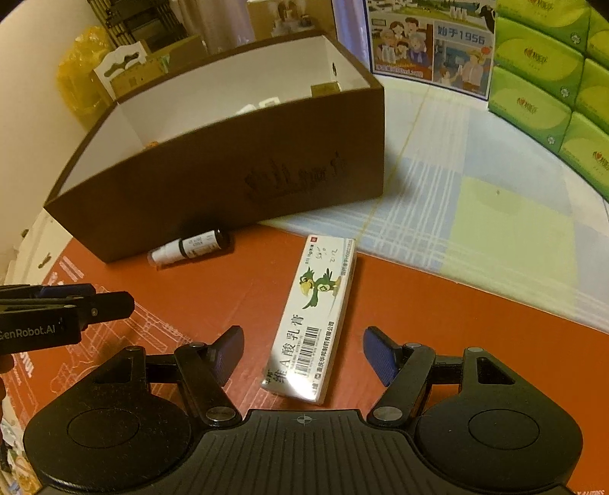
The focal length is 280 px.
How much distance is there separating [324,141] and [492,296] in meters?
0.185

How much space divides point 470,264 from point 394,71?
38.8 centimetres

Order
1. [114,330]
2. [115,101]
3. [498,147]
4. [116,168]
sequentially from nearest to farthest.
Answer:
[116,168] < [114,330] < [498,147] < [115,101]

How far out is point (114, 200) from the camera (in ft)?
0.712

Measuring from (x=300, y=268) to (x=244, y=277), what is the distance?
63mm

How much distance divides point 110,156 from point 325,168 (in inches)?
12.56

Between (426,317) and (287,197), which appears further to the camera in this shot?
(287,197)

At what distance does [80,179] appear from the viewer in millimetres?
258

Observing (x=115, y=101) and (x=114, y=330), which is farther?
(x=115, y=101)

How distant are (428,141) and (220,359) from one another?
33.3 centimetres

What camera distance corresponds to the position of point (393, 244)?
0.238m

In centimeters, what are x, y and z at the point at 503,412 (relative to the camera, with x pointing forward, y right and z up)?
(4.9, 4.8, -3.6)

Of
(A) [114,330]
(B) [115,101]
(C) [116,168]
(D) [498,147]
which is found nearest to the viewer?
(C) [116,168]

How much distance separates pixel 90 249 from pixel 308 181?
265 mm

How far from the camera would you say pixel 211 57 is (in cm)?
31.3

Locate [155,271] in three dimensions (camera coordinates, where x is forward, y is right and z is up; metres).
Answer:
(0.275, -0.158, -0.008)

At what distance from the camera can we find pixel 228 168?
216mm

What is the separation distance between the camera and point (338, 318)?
19.0 centimetres

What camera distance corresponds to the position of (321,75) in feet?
1.189

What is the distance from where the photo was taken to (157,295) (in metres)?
0.259

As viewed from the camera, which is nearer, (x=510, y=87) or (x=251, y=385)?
(x=251, y=385)

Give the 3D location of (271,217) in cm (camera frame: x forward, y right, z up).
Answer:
(27.5, -3.1, 4.6)

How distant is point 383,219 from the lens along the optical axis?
256mm
